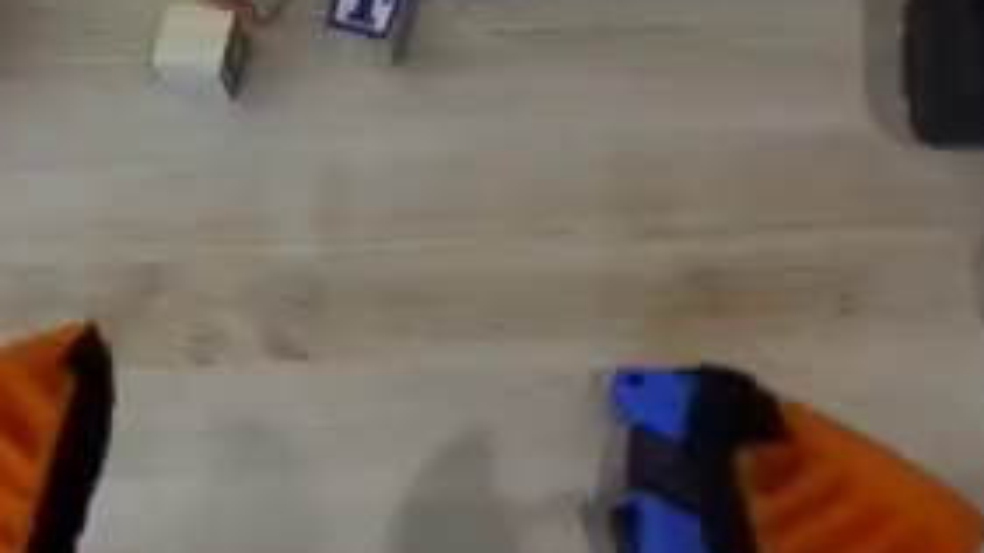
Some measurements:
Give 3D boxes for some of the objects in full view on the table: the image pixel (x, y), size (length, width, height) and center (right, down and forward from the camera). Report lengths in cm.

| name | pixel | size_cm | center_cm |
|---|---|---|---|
| wooden letter block | [197, 50] | [3.6, 3.4, 3.3] | [-12.5, -9.4, 55.0] |

